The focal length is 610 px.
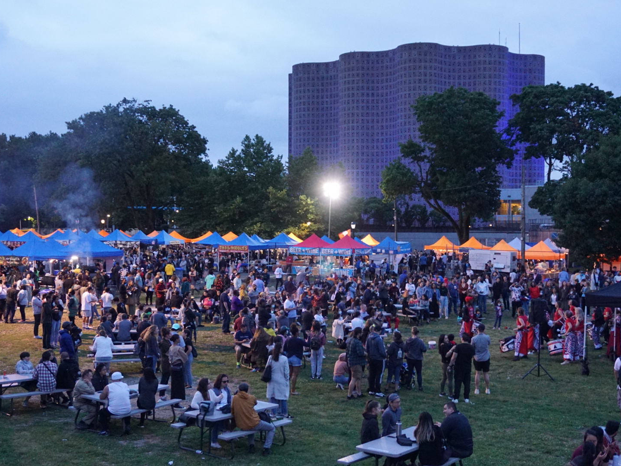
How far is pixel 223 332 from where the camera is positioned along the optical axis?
18.1 m

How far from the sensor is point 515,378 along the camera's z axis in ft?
43.1

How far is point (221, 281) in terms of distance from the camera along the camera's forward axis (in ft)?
70.7

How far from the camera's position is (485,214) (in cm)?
4820

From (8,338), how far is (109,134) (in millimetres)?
37711

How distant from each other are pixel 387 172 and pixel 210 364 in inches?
1481

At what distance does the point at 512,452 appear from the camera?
8.46 m

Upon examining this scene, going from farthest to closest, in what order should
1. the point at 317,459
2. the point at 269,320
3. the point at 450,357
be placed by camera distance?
1. the point at 269,320
2. the point at 450,357
3. the point at 317,459

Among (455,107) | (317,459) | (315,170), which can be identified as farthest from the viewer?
(315,170)

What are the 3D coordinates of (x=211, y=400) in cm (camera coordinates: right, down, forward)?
(-137, 233, 853)

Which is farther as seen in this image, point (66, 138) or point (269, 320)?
point (66, 138)

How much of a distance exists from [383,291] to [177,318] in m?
6.81

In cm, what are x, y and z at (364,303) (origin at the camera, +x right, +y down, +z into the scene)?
(160, 209, 1814)

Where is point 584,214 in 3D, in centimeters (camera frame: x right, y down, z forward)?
(1244, -83, 2740)

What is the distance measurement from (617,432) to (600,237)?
2058 cm

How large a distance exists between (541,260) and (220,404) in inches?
1306

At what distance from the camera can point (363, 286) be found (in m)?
21.7

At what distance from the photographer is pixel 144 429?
9.51 meters

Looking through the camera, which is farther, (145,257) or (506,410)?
(145,257)

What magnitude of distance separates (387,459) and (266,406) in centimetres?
223

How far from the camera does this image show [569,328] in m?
14.6

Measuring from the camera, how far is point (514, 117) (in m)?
45.5

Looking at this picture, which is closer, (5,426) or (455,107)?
(5,426)
